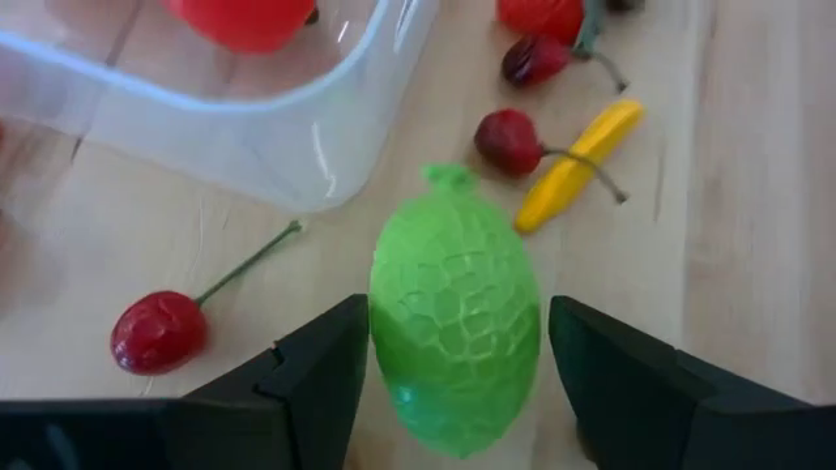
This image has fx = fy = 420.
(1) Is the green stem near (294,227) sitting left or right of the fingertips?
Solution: Left
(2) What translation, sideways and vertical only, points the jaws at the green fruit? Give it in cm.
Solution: Left: 0.3 centimeters, up: 1.1 centimeters
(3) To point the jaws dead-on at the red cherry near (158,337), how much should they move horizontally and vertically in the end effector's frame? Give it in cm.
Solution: Left: 8.4 centimeters, down: 1.0 centimeters
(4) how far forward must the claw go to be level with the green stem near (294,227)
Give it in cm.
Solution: 4.1 centimeters
